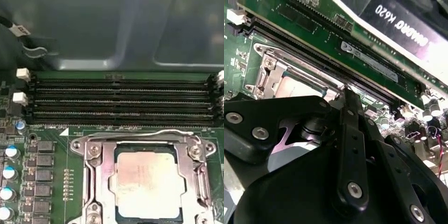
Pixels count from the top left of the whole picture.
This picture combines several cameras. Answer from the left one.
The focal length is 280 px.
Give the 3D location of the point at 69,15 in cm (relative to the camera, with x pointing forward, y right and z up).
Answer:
(17.9, -2.7, 6.1)

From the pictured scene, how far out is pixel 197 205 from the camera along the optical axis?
0.185 meters

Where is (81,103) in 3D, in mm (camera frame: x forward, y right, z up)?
(211, -23, 6)

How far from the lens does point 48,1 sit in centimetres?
16.7

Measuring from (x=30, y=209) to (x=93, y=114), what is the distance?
82mm

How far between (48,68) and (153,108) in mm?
88

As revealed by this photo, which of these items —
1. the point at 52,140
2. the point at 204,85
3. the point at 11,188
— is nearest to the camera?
the point at 11,188

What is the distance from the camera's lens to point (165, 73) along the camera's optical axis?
0.232m

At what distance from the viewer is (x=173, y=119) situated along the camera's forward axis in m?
0.212

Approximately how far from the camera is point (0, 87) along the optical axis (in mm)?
214

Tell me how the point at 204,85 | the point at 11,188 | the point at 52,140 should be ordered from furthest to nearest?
the point at 204,85 > the point at 52,140 > the point at 11,188

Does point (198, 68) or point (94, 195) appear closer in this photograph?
point (94, 195)

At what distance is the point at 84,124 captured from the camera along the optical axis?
20.7cm

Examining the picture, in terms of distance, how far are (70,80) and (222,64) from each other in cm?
11.8

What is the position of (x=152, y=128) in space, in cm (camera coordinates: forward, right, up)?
(21.1, 2.9, -1.2)

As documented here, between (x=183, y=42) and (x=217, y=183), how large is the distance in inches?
3.94

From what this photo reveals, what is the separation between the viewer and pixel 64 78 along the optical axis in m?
0.217

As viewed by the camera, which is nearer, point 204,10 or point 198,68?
point 204,10

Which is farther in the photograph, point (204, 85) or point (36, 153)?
point (204, 85)

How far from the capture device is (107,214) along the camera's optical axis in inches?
6.89

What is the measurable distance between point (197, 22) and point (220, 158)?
0.308 feet

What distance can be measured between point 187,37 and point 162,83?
0.038 meters

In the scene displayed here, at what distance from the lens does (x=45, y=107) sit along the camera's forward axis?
8.07 inches
